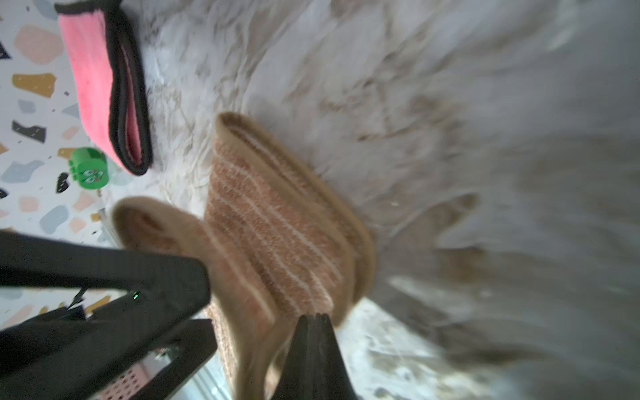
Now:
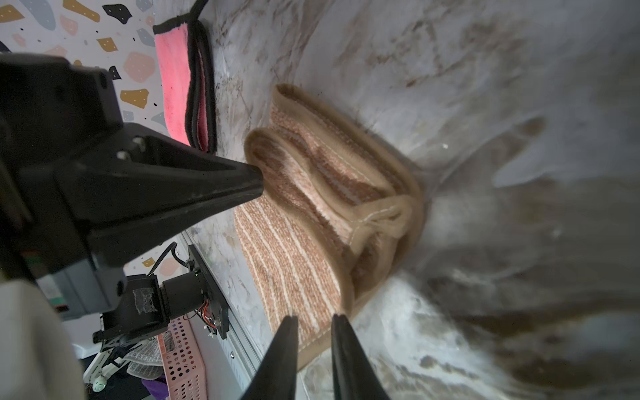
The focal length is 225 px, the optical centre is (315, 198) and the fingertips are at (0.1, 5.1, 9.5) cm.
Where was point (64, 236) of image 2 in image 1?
out of view
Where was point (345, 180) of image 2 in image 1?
[300, 226]
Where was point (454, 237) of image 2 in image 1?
[402, 287]
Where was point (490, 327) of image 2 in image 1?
[433, 366]
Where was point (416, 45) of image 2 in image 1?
[366, 101]
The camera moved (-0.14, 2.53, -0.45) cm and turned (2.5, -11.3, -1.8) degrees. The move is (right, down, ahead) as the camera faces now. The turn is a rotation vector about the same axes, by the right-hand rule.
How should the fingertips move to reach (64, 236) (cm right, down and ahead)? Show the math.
Same point in image 1: out of view, so can't triangulate
Depth by eye ≈ 8.3 cm
Right of the camera = (x - centre x) × depth / focal length = (64 - 315) × 8.3 / 225 = -9.3 cm
Down from the camera = (y - centre y) × depth / focal length = (236 - 198) × 8.3 / 225 = 1.4 cm
From the fingertips = (right, down, depth) - fingertips = (-9.3, 1.4, 8.3) - (0.1, 5.1, 9.5) = (-9.4, -3.7, -1.2) cm
Between the fingers? no
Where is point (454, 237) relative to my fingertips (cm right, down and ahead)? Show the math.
Same point in image 1: (402, 287)
Lens distortion: small
Without the rotation = (402, 287) rotated by (-2.5, 11.3, 1.8) degrees = (457, 313)
Disparity in y = 313 - 237 = 76 px
Pixels from centre = 313 - 198 = 115 px
Depth = (focal length × move down - pixels from centre × move ahead) / disparity = (225 × 2.53 - 115 × (-0.45)) / 76 = (569.25 - (-51.75)) / 76 = 621 / 76 = 8.2 cm
Right of the camera = (x - centre x) × depth / focal length = (454 - 315) × 8.2 / 225 = 5.1 cm
Down from the camera = (y - centre y) × depth / focal length = (237 - 198) × 8.2 / 225 = 1.4 cm
From the fingertips = (right, down, depth) - fingertips = (5.1, 1.4, 8.2) - (0.1, 5.1, 9.5) = (5.0, -3.7, -1.3) cm
Between the fingers? no
